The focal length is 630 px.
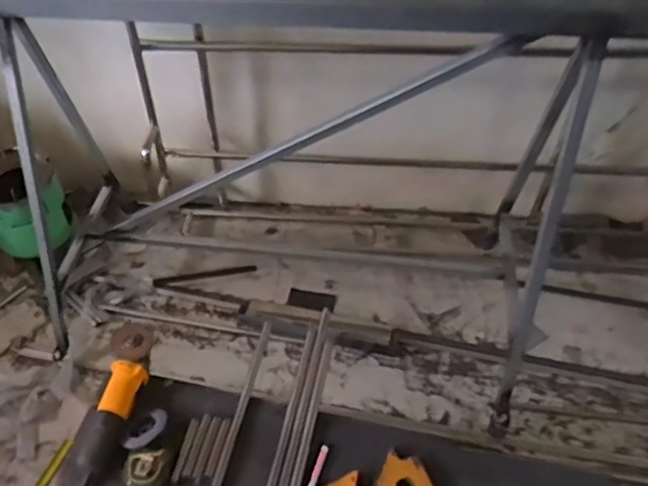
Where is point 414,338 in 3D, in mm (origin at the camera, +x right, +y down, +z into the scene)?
(244, 267, 1783)

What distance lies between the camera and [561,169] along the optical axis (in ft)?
5.46

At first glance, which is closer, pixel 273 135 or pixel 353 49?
pixel 353 49

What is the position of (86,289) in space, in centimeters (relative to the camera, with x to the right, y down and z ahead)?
(-72.0, 13.9, 181.8)

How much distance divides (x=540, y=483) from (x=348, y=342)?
693 millimetres

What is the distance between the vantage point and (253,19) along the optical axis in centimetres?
142.5

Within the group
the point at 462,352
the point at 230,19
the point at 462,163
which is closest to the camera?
the point at 230,19

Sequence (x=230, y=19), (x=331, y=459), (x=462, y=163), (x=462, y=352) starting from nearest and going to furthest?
1. (x=331, y=459)
2. (x=230, y=19)
3. (x=462, y=352)
4. (x=462, y=163)

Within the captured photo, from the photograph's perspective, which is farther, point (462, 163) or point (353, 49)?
point (462, 163)

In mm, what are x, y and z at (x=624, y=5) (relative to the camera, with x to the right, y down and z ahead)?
(497, -399, 1140)

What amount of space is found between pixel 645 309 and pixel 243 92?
1258 mm

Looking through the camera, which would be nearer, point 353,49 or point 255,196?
point 353,49

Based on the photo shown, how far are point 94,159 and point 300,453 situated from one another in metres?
1.05

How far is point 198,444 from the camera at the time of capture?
110.2cm

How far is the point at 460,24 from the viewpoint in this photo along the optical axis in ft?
4.12

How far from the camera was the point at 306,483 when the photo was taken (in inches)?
42.43

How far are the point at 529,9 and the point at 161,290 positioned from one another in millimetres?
1231

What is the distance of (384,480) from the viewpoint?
3.560 feet

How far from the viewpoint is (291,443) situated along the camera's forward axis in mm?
1107

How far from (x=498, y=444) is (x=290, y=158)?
100.2 cm

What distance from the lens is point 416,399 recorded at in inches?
64.92

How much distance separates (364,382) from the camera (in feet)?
5.51

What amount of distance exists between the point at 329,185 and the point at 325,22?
75.7 centimetres
